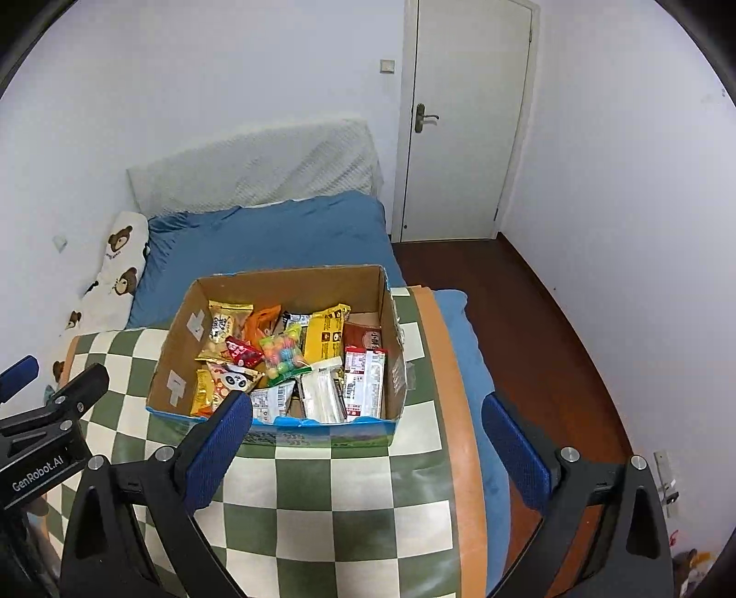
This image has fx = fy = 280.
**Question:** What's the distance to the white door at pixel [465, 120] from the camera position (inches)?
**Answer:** 55.7 in

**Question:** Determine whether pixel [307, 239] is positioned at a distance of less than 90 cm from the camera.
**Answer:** no

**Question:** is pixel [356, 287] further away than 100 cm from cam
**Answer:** no

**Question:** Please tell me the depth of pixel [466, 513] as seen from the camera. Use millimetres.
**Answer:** 289 mm

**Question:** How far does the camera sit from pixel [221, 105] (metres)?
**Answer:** 1.117 m

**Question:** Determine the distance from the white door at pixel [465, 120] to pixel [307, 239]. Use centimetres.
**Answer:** 126.8 cm

